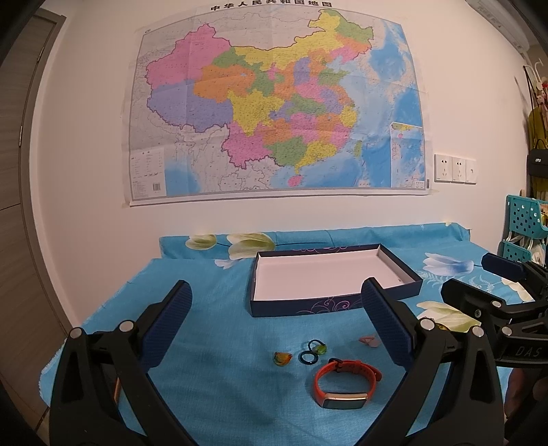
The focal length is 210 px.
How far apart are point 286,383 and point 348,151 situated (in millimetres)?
513

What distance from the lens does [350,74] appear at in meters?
0.448

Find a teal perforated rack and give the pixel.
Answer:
(522, 226)

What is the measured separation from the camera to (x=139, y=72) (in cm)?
43.7

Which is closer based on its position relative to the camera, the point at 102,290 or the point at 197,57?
the point at 197,57

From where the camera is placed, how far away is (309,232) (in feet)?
1.787

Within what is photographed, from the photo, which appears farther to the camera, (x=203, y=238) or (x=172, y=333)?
(x=203, y=238)

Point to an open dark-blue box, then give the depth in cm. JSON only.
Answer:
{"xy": [301, 304], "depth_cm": 28.9}

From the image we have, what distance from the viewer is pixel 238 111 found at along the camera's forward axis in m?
0.481

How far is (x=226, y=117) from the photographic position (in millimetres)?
485

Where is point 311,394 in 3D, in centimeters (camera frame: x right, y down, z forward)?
(3.7, 17.8, 16.1)

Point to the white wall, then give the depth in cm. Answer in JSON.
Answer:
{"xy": [274, 214], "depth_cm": 54.6}

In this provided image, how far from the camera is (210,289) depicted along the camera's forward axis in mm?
366

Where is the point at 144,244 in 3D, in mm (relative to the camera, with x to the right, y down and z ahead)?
(-415, 74, 569)

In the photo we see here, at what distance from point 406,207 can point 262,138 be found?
0.454 metres

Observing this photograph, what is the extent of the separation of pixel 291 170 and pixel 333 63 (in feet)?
1.087

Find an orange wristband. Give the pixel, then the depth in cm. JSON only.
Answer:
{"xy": [346, 383], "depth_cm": 16.9}

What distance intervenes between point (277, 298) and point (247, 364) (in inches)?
5.67

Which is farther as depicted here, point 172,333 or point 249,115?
point 249,115

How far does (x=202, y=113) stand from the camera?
0.481 meters

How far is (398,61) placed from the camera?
1.393ft
